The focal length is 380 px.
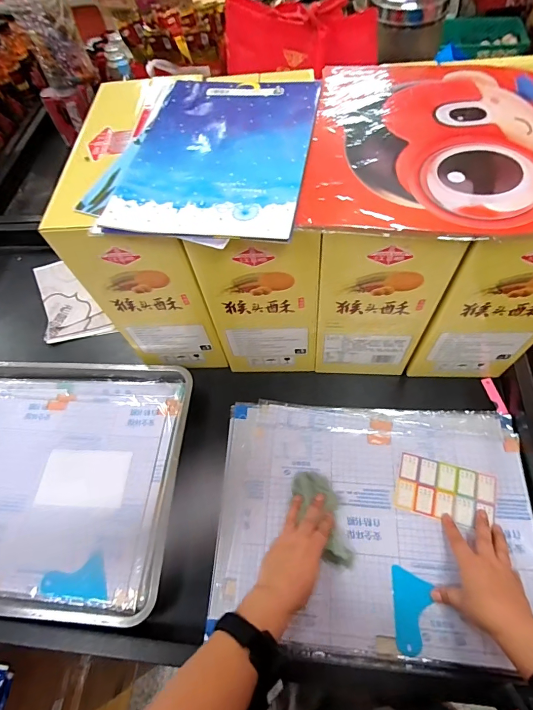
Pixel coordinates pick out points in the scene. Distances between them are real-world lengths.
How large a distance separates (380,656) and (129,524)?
39.6 cm

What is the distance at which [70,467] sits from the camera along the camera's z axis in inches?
25.06

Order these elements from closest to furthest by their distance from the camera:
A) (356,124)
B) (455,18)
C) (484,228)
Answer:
1. (484,228)
2. (356,124)
3. (455,18)

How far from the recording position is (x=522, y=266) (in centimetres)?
43.6

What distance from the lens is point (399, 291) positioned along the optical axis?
1.629ft

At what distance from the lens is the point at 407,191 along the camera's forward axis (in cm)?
41.7

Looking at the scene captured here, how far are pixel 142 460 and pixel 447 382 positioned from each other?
553mm

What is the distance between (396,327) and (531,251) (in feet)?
0.627

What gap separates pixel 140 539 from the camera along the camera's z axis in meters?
0.574

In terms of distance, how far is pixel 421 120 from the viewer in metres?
0.470

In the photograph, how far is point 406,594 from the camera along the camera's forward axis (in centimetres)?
53.1

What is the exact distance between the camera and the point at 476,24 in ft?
6.247

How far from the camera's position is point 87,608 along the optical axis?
0.532 metres

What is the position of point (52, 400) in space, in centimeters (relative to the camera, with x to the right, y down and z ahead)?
(-39.3, 8.4, 69.7)

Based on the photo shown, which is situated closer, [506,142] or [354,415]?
[506,142]

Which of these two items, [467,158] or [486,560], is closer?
[467,158]

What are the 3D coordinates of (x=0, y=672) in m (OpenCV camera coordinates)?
(-0.335, 0.400, 0.479)

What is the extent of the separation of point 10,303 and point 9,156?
17.34 inches

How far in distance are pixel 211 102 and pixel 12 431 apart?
24.51 inches

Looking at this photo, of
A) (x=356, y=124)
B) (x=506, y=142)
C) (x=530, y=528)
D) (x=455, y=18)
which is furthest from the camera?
(x=455, y=18)

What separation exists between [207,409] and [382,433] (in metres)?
0.309

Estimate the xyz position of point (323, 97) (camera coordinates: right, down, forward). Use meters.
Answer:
(0.076, -0.344, 0.508)

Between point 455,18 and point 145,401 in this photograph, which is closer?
point 145,401
